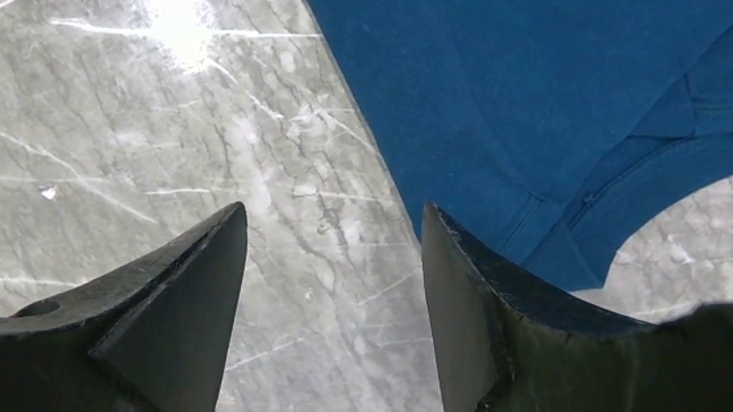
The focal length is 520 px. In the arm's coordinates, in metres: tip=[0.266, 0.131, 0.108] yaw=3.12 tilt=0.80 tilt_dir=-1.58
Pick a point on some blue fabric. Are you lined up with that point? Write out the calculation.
Blue fabric: at (533, 5)
Where the gripper would land if lowered vertically: (343, 178)
Gap right in the picture ≈ 0.085 m
Gap up in the picture ≈ 0.080 m
Picture right, in the arm's axes = (cos(yaw), sin(yaw)) = (cos(3.12), sin(3.12)) = (-1.000, 0.022)
Picture up, in the arm's axes = (-sin(yaw), cos(yaw)) = (-0.022, -1.000)
Move = gap right · picture right + gap up · picture up = 0.085 · (-1.000, 0.022) + 0.080 · (-0.022, -1.000) = (-0.087, -0.078) m
Target = tip + move = (0.266, 0.131) + (-0.087, -0.078) = (0.179, 0.053) m
Distance to move = √((-0.087)² + (-0.078)²) = 0.117 m
Lined up (within 0.02 m)? 0.117 ≥ 0.02, so no
